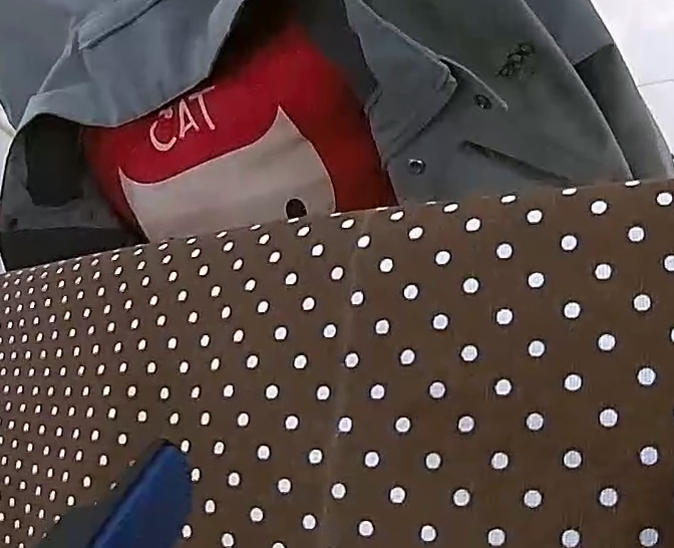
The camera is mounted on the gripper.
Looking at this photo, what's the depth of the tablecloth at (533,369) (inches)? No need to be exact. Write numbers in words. five inches
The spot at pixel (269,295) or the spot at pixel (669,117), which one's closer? the spot at pixel (269,295)
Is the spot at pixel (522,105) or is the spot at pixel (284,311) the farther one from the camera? the spot at pixel (522,105)
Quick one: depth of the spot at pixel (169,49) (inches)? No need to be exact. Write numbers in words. seventeen inches
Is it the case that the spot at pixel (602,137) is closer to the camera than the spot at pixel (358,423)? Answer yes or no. no
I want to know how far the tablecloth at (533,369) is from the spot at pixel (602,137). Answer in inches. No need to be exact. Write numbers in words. sixteen inches
